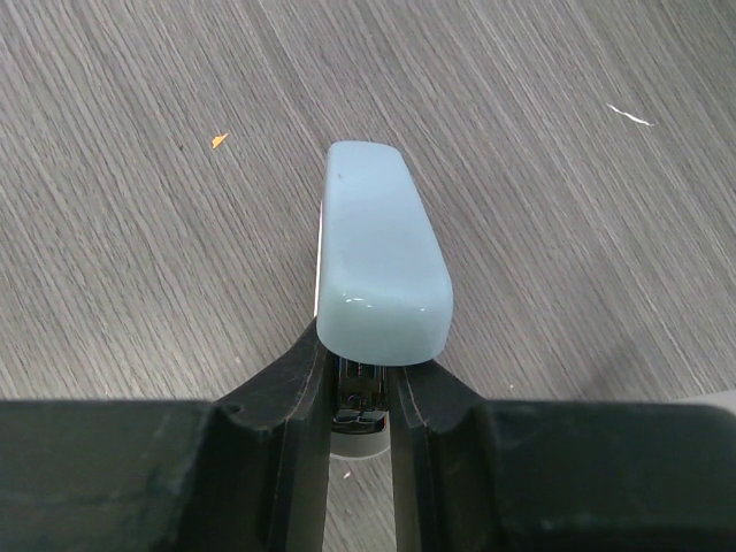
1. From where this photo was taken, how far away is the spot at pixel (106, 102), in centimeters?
Somewhere near 18.5 centimeters.
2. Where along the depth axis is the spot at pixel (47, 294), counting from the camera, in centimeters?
About 17.2 centimeters.
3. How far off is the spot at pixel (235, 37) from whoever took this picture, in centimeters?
Somewhere near 19.7 centimeters.
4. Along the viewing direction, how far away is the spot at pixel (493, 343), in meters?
Around 0.195 meters.
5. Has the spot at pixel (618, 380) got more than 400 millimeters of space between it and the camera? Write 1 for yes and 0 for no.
0
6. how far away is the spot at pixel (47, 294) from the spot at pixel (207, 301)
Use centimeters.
I get 6.0 centimeters.
